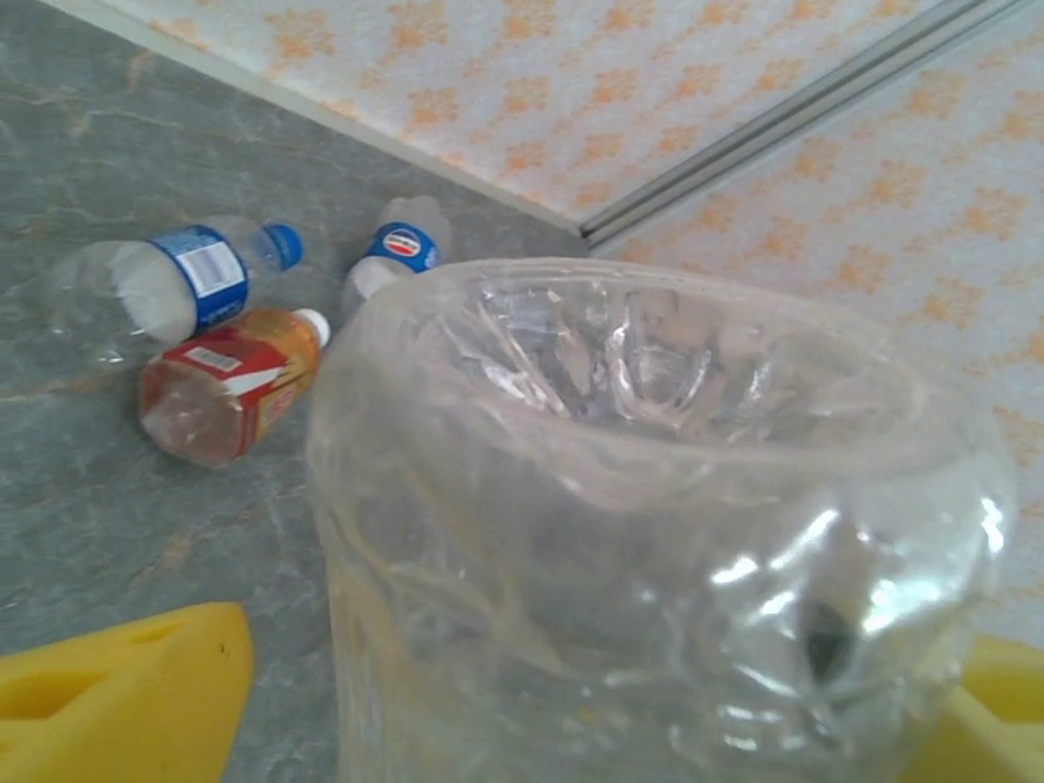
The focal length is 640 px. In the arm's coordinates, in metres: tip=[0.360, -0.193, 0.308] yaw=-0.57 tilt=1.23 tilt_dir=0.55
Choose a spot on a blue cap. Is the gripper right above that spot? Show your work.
Blue cap: pixel (287, 243)
Where the gripper would land: left of the picture
Error right in the picture ≈ 0.057 m
Error up in the picture ≈ 0.289 m
Picture right, in the arm's axes = (cos(yaw), sin(yaw)) = (cos(-0.57), sin(-0.57)) = (0.842, -0.540)
Picture up, in the arm's axes = (-sin(yaw), cos(yaw)) = (0.540, 0.842)
Move = error right × picture right + error up × picture up = 0.057 × (0.842, -0.540) + 0.289 × (0.540, 0.842) = (0.204, 0.213) m
Target = tip + move = (0.360, -0.193) + (0.204, 0.213) = (0.564, 0.020) m
Distance to move = √(0.204² + 0.213²) = 0.295 m
Lined up (within 0.02 m)? 0.295 ≥ 0.02, so no
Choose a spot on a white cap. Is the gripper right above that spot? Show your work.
White cap: pixel (314, 317)
Where the gripper would land: left of the picture
Error right in the picture ≈ 0.089 m
Error up in the picture ≈ 0.250 m
Picture right, in the arm's axes = (cos(yaw), sin(yaw)) = (cos(-0.57), sin(-0.57)) = (0.842, -0.540)
Picture up, in the arm's axes = (-sin(yaw), cos(yaw)) = (0.540, 0.842)
Move = error right × picture right + error up × picture up = 0.089 × (0.842, -0.540) + 0.250 × (0.540, 0.842) = (0.210, 0.162) m
Target = tip + move = (0.360, -0.193) + (0.210, 0.162) = (0.570, -0.031) m
Distance to move = √(0.210² + 0.162²) = 0.265 m
Lined up (within 0.02 m)? 0.265 ≥ 0.02, so no
